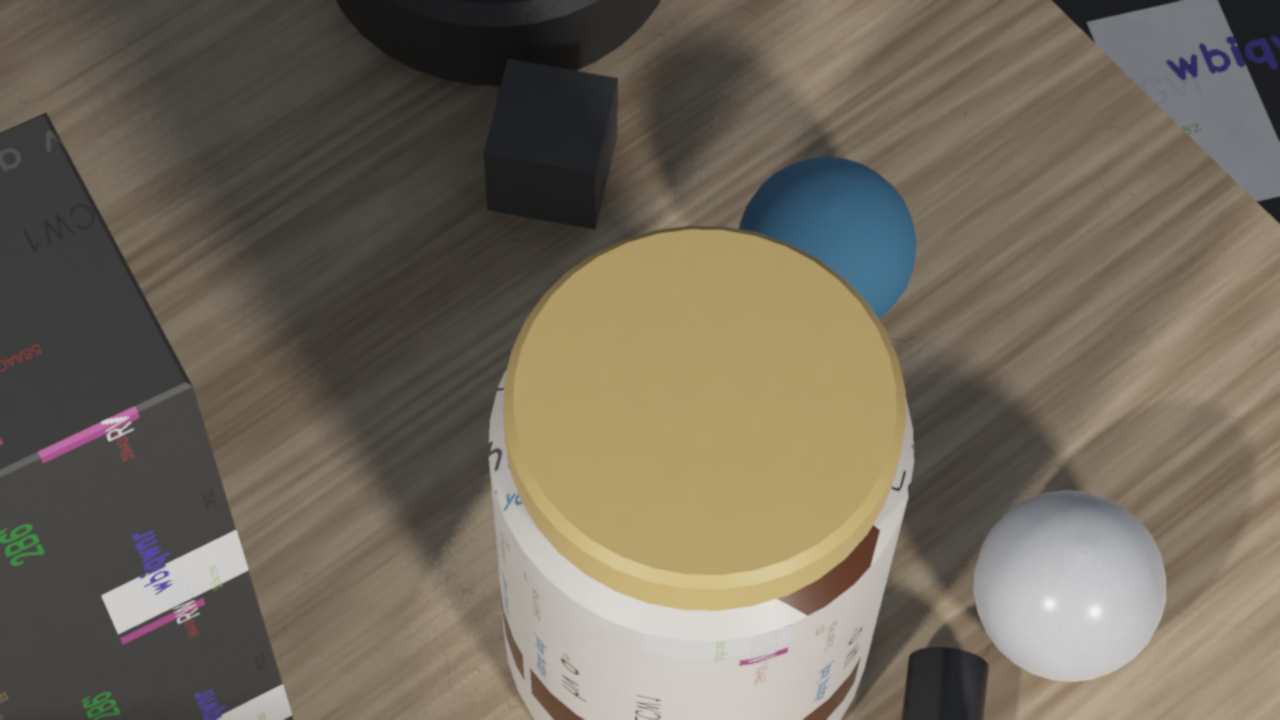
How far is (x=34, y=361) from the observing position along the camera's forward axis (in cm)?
44.0

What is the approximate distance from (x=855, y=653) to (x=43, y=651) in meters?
0.17

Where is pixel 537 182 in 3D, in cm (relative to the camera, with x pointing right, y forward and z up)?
(-2.5, 66.1, 4.3)

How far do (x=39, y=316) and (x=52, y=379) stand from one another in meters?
0.01

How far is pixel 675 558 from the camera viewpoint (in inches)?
19.81

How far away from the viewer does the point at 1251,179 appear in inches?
61.74

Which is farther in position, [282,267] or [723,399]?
[282,267]

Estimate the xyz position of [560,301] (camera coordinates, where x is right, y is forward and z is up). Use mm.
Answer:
(-15, 527, 11)

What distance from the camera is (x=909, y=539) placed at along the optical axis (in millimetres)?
640

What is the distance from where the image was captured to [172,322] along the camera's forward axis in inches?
26.09

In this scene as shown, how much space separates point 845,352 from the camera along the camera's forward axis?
0.52m

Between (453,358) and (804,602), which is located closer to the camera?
(804,602)

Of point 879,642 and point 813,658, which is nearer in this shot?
point 813,658

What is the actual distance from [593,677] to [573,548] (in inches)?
2.06

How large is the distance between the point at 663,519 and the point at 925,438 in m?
0.16

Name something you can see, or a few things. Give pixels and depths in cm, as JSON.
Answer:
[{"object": "jar", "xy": [697, 483], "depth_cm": 51.0}, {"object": "cube", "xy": [551, 144], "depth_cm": 65.5}]

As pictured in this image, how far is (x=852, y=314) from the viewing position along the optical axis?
52.7cm

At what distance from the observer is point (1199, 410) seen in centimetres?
65.6
